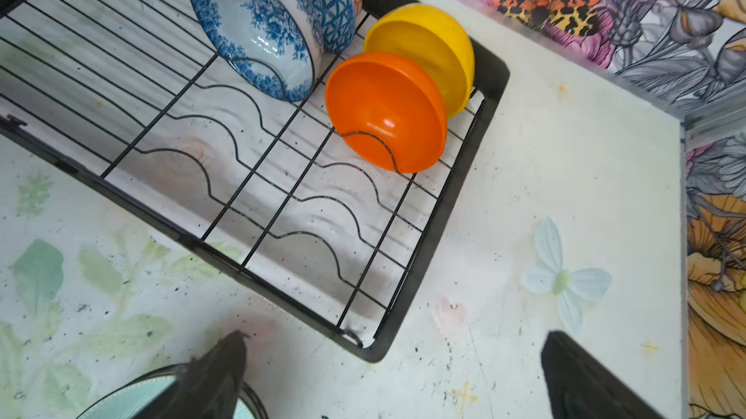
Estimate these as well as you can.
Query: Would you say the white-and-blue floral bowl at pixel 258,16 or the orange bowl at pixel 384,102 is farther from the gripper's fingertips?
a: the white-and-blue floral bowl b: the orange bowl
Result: a
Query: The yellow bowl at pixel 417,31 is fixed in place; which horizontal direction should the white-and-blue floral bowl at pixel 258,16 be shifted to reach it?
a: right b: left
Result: a
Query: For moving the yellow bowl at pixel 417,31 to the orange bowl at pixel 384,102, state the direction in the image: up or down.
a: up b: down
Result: b
